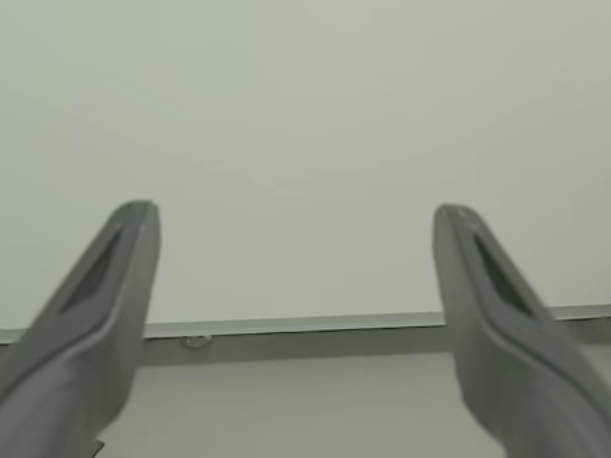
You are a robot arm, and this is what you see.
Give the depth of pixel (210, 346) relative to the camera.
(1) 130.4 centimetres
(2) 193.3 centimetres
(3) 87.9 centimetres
3
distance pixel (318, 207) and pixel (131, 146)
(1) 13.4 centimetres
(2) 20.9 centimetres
2
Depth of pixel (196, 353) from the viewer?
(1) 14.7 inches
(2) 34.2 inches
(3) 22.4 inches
2
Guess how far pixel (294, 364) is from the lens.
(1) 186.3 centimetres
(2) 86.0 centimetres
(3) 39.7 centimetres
2
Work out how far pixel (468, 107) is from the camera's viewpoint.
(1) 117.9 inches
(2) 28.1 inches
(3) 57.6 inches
2
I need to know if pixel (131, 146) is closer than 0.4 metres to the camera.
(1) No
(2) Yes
1
